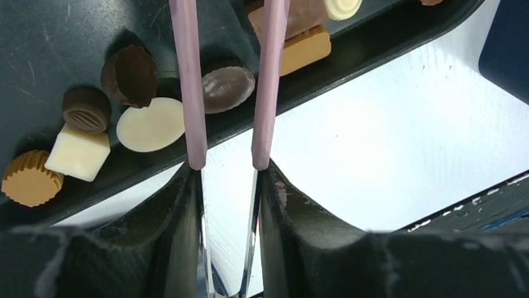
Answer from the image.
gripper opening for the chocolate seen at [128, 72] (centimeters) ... 3
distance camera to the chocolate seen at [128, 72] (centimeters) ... 16
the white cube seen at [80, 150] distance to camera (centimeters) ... 18
